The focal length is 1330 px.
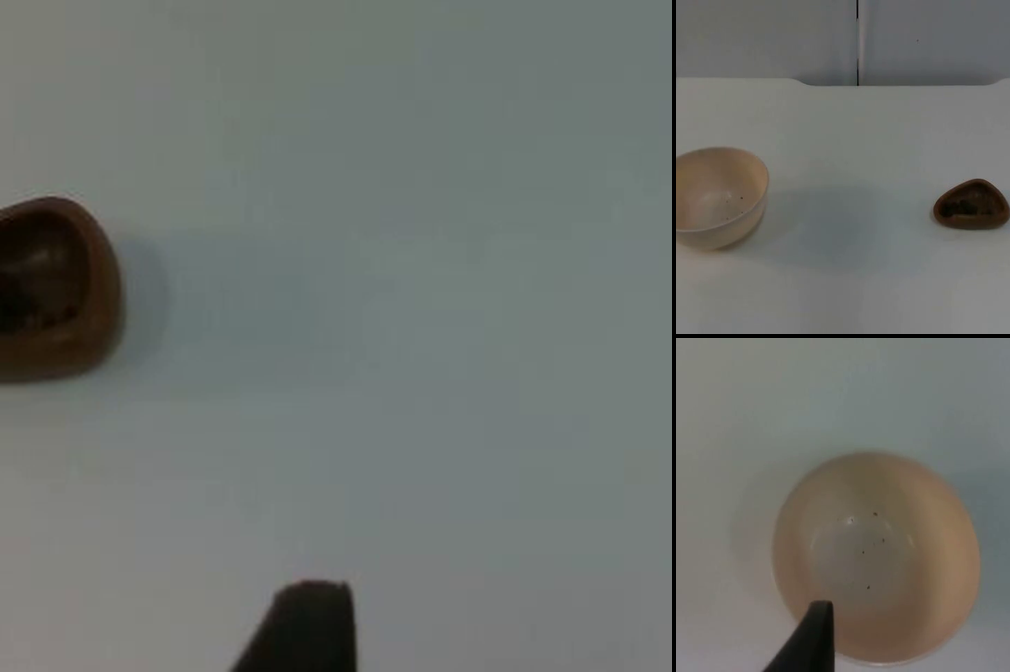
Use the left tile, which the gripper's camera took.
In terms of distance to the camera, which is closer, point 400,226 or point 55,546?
point 55,546

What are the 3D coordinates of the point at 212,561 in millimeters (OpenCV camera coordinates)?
(-40, 74, 438)

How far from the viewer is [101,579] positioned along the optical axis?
0.437 meters

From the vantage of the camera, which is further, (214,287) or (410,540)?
(214,287)

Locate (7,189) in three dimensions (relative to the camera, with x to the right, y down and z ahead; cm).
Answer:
(-13.4, -6.0, 55.4)

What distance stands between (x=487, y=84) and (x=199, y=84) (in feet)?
0.416

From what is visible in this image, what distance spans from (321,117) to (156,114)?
0.072 m

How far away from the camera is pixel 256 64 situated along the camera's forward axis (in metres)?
0.595

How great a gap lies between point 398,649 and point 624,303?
16.3 cm

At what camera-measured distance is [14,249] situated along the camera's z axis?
0.519 meters

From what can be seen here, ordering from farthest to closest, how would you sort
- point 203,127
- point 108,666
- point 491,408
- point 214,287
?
point 203,127
point 214,287
point 491,408
point 108,666

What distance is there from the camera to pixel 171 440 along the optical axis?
46.9cm

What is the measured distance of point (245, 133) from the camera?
22.31 inches

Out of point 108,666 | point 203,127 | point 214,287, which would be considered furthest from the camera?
point 203,127

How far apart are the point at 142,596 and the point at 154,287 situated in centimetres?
13.2

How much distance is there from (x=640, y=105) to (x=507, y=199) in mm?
82

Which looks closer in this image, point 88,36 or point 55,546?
point 55,546

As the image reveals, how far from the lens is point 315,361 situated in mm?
487

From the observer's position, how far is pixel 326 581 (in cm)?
43.1

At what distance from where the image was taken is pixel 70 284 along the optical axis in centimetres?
51.4

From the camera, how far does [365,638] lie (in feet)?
1.369

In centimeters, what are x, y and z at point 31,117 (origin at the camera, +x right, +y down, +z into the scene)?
(-13.0, -9.5, 58.1)

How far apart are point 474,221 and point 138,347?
0.462 feet
